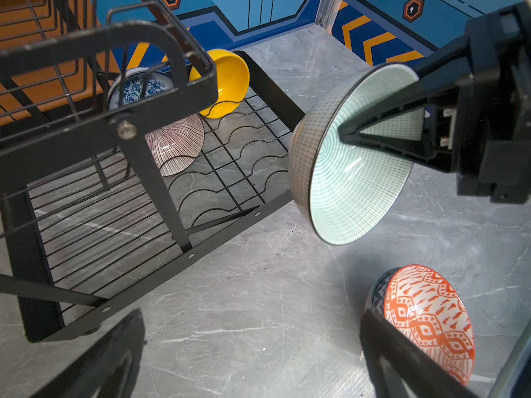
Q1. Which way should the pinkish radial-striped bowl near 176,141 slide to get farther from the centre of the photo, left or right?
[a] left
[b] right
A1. [a] left

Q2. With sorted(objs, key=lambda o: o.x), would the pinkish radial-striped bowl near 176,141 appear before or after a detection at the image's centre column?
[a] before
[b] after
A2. [a] before

